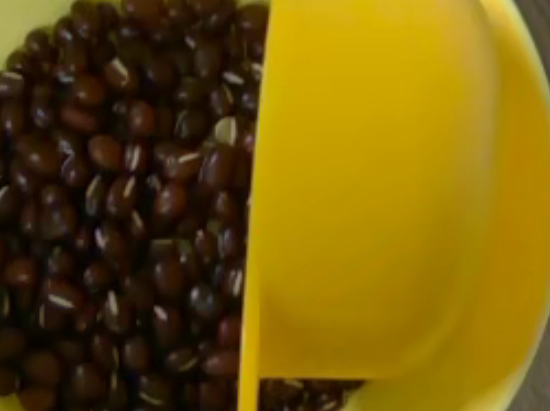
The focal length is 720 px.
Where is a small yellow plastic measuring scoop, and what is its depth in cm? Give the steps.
Location: (375, 132)
Edges: (251, 219), (483, 240)
Span in the image = sqrt((483 - 251)**2 + (240 - 219)**2) = 233 px
Actual span ~ 3.3 cm
Depth = focal length * actual span / span in the image = 720 * 3.3 / 233 = 10.2 cm
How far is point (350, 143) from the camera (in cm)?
9.4
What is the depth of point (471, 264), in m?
0.101
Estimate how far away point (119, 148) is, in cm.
14.0
